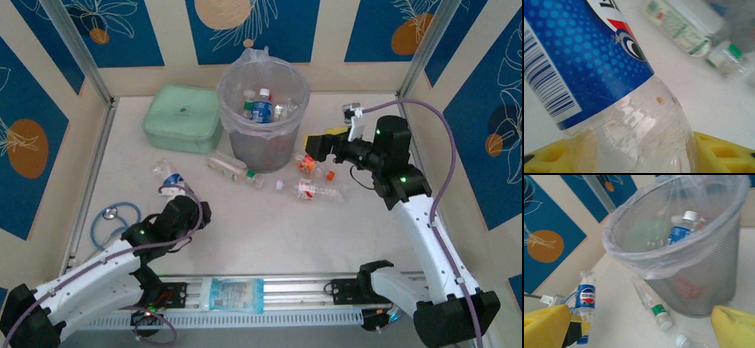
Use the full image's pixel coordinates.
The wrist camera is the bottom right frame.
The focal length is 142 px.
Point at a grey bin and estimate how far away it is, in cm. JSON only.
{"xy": [704, 268], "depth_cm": 22.8}
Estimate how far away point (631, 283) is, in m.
0.58
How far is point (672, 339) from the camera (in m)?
0.37
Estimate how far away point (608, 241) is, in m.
0.27
